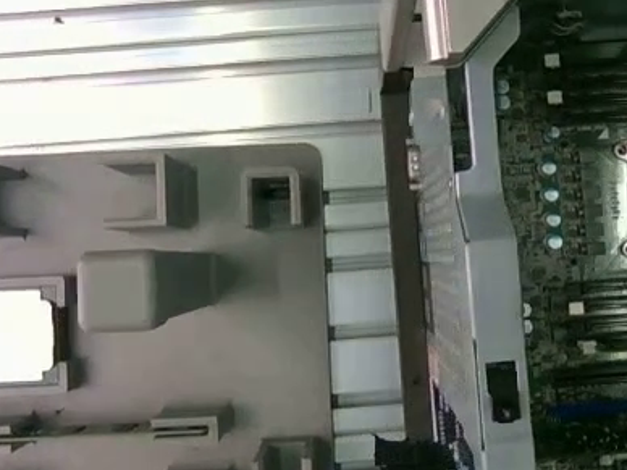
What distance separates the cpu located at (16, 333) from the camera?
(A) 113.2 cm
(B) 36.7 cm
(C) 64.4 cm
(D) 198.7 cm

B

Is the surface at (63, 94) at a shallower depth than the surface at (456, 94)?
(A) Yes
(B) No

B

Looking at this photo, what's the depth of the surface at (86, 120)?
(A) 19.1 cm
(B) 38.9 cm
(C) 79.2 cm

B

